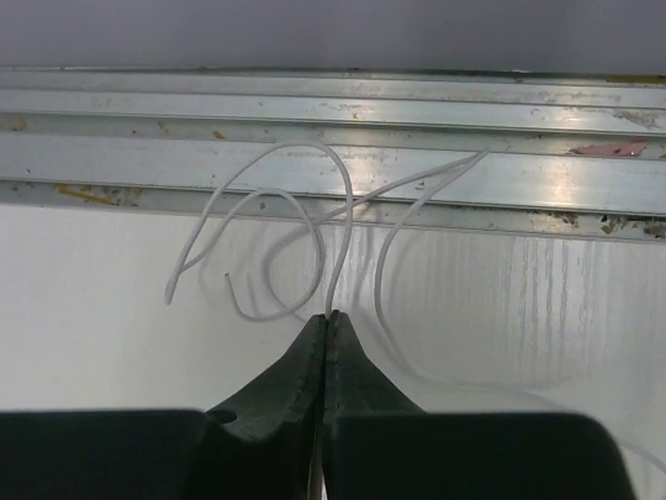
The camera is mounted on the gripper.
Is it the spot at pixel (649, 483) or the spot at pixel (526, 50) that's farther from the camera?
the spot at pixel (526, 50)
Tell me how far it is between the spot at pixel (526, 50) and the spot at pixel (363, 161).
about 7.2 cm
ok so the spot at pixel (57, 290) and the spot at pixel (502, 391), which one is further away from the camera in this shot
the spot at pixel (57, 290)
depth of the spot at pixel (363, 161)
about 18.7 cm
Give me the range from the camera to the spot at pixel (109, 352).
about 18.7 cm
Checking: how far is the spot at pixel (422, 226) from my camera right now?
about 17.8 cm
